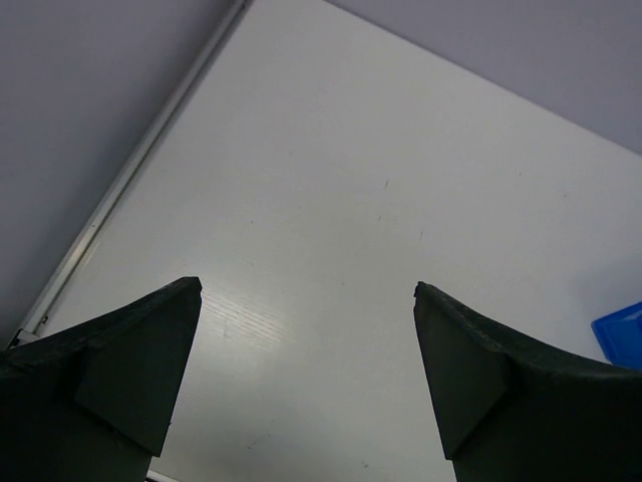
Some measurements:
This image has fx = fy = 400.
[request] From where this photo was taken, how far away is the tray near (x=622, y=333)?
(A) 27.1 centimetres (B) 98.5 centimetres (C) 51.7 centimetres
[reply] (C) 51.7 centimetres
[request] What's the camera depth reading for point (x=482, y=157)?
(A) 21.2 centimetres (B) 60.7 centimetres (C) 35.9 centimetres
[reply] (B) 60.7 centimetres
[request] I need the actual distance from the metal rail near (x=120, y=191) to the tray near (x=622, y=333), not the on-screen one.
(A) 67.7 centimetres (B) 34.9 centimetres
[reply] (A) 67.7 centimetres
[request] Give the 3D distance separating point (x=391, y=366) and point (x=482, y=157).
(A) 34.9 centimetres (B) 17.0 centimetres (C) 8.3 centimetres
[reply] (A) 34.9 centimetres
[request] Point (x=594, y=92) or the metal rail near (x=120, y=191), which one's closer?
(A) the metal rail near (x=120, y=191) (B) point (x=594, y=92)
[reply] (A) the metal rail near (x=120, y=191)
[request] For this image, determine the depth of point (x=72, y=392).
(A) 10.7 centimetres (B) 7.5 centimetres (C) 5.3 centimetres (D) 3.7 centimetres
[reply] (B) 7.5 centimetres
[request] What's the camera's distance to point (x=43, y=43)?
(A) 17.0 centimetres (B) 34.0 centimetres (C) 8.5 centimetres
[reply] (B) 34.0 centimetres
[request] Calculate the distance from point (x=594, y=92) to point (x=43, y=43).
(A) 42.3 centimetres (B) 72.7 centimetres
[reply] (B) 72.7 centimetres
